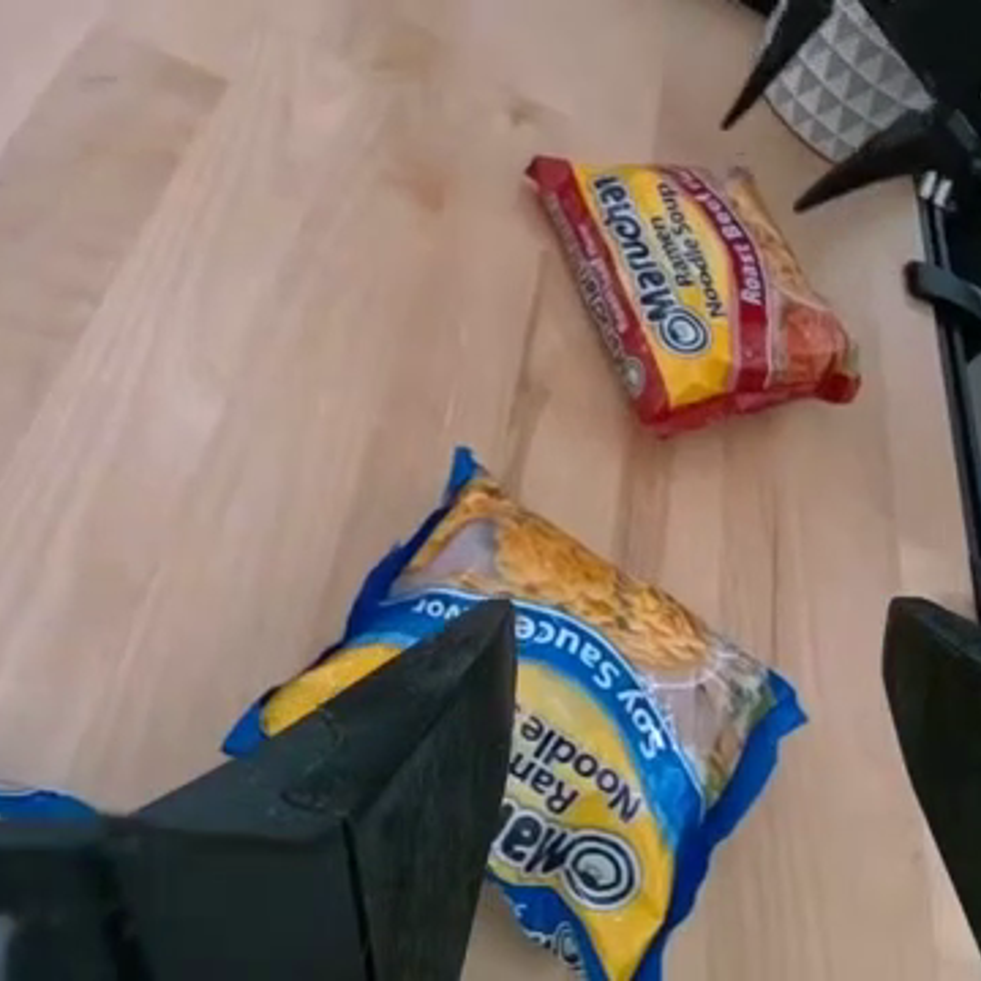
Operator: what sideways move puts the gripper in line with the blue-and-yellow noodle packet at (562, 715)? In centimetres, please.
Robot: left 2.7 centimetres
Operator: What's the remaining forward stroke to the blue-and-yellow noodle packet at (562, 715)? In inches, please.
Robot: 4.1 inches
